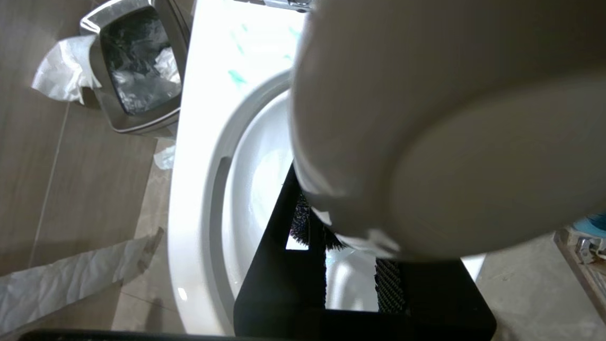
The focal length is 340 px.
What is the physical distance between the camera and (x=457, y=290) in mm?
76

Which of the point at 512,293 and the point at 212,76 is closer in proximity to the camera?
the point at 212,76

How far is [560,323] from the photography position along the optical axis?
69.9 centimetres

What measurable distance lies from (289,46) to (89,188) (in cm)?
56.4

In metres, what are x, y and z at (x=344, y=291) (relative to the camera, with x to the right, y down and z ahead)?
(0.058, 0.170, 0.483)

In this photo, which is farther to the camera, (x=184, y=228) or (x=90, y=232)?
(x=90, y=232)

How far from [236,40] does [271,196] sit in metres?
0.234

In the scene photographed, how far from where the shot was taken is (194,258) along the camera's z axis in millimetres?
408

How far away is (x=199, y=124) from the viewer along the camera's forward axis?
0.408 m

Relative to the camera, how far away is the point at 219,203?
1.480 feet

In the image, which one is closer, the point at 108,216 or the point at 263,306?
the point at 263,306

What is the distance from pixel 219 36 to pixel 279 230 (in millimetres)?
368

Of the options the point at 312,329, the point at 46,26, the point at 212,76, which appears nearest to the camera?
the point at 312,329

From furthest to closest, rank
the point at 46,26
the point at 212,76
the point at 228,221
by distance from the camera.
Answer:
1. the point at 46,26
2. the point at 228,221
3. the point at 212,76

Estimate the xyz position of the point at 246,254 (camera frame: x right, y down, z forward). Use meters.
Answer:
(-0.079, 0.117, 0.483)

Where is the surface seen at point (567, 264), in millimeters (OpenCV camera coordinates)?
(556, 199, 696)

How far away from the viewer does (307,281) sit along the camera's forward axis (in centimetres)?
7.6

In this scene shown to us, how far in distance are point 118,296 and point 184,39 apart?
697mm

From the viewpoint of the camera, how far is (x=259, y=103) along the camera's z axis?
0.436 meters

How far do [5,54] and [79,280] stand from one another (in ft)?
1.262

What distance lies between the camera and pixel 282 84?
0.425 metres

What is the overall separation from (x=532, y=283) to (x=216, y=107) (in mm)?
738

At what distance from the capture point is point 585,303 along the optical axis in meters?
0.689
